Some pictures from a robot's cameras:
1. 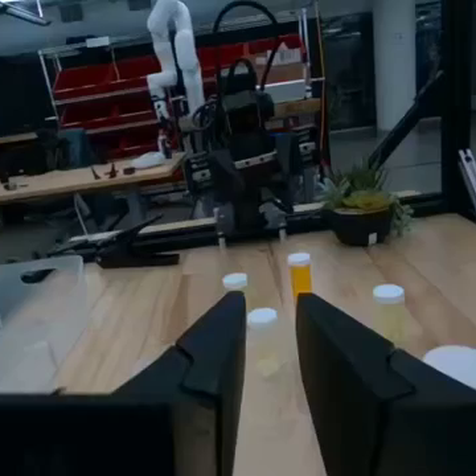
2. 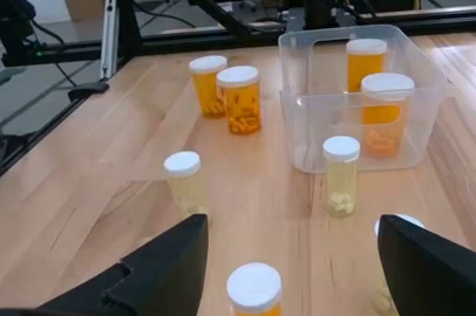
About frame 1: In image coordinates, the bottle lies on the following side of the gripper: right.
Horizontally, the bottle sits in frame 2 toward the right.
